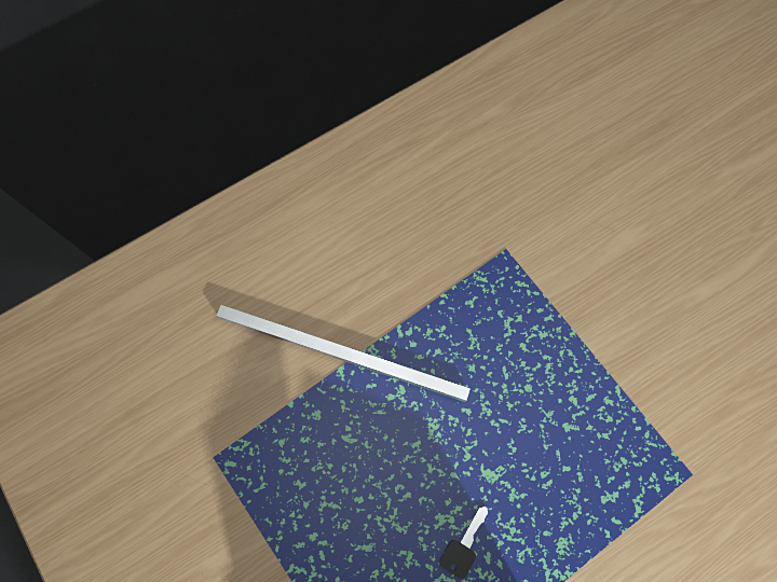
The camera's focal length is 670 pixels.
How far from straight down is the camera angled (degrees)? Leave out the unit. 16
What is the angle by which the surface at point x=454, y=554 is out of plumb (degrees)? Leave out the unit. 90
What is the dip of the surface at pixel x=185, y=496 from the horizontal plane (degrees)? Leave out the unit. 0
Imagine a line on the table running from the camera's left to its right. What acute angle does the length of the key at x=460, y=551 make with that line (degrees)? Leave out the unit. 59
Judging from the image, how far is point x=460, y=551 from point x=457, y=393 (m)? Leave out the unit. 0.102
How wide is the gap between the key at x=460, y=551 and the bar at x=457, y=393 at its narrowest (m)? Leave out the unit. 0.071
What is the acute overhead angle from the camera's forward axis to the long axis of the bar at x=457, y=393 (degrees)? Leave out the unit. 71
